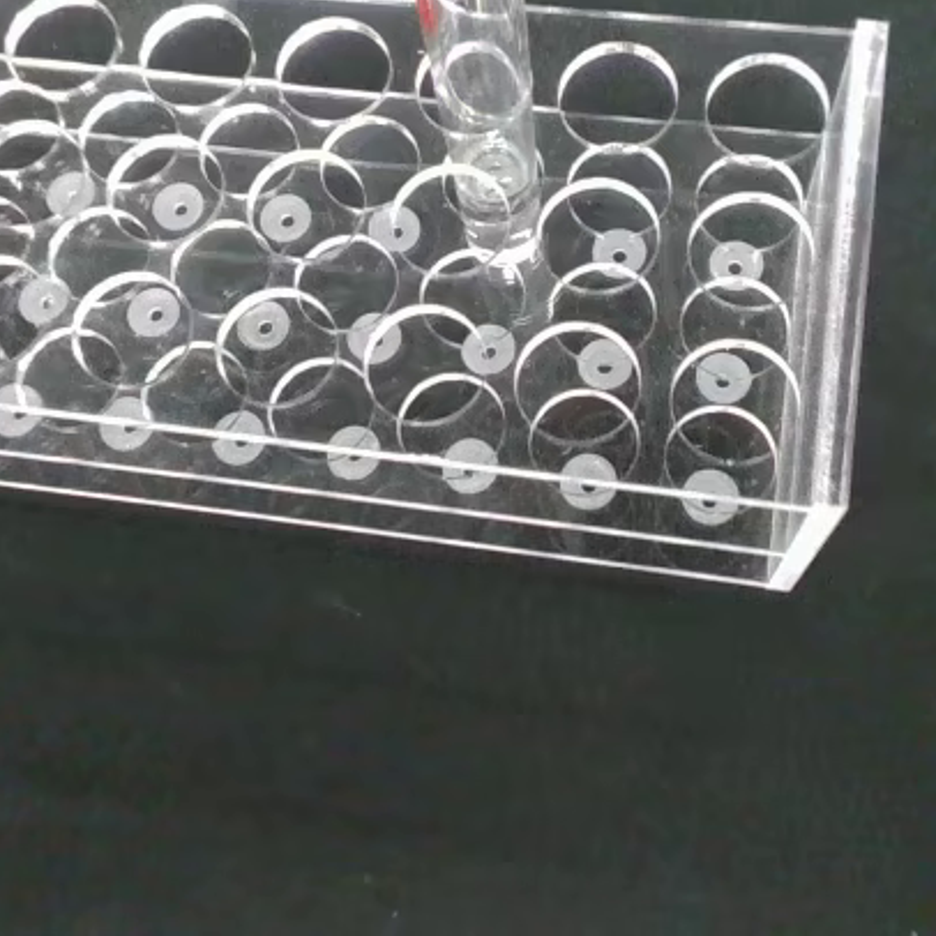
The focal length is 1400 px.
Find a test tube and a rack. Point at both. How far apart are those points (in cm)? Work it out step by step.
Test tube: at (464, 47), depth ≈ 21.6 cm
Rack: at (291, 303), depth ≈ 29.7 cm
Difference in the image plane ≈ 5.1 cm
Depth difference = 29.7 - 21.6 = 8.1 cm
Distance = √(difference in the image plane² + depth difference²) = √(5.1² + 8.1²) = 9.6 cm
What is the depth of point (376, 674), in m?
0.278
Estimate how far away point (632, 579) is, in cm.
27.9
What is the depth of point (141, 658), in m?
0.283
